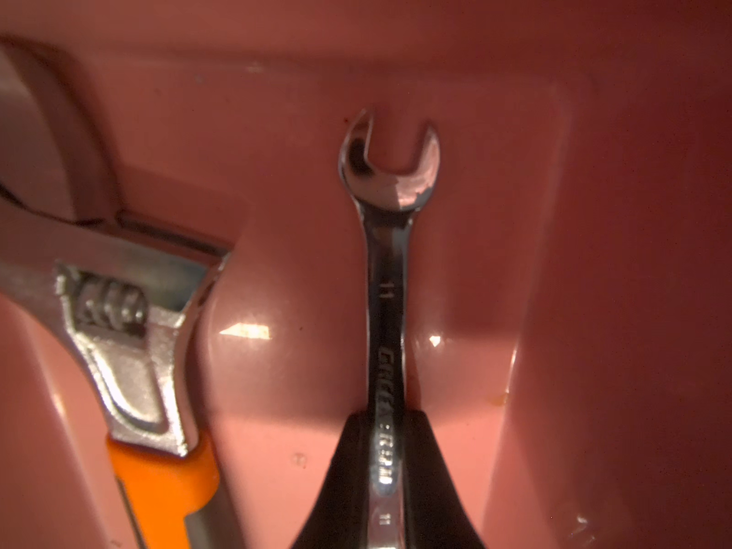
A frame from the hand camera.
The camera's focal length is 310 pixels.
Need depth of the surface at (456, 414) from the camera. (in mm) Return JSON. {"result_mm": 92}
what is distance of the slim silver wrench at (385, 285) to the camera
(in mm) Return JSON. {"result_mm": 75}
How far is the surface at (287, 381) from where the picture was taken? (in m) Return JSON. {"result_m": 0.085}
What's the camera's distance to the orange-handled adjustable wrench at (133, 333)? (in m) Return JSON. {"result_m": 0.066}
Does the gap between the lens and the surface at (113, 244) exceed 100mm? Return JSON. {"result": false}
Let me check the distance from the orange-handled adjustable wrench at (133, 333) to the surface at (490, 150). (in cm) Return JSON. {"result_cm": 8.5}
